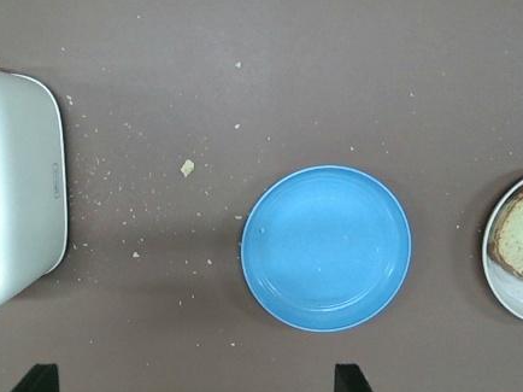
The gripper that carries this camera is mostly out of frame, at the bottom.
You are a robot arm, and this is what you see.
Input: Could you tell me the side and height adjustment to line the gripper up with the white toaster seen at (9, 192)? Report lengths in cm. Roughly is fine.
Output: 18cm left, then 5cm up
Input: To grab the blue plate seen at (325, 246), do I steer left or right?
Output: right
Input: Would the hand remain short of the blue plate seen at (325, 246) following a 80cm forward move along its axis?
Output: no
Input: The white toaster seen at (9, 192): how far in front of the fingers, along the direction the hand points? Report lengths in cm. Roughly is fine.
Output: 24cm
